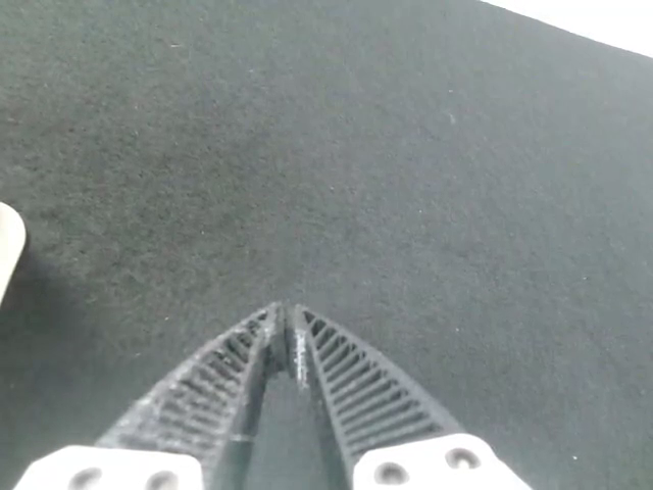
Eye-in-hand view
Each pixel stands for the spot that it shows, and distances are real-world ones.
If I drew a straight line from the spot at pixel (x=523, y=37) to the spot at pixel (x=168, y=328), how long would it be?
~36.7 centimetres

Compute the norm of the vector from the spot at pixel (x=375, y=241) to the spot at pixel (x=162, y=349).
~11.3 centimetres

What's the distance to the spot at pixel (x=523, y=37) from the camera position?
~38.6 centimetres

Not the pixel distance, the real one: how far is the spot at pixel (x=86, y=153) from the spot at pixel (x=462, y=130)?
~21.9 centimetres

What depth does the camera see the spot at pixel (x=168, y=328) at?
~17.4 centimetres

